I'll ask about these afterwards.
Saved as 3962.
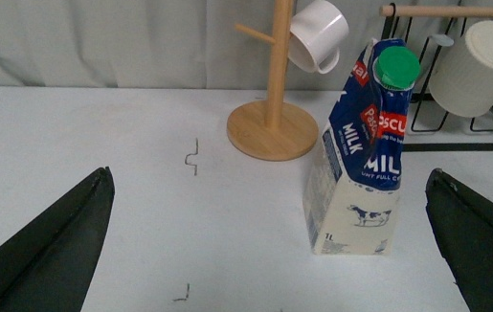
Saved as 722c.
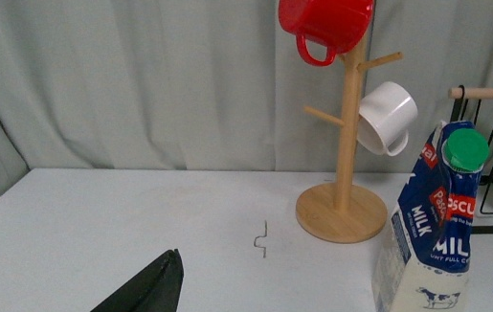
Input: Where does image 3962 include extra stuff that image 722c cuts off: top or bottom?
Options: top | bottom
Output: bottom
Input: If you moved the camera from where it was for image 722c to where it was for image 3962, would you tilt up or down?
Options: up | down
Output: down
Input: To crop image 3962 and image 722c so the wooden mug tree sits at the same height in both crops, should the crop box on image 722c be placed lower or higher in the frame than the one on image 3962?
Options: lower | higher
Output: lower
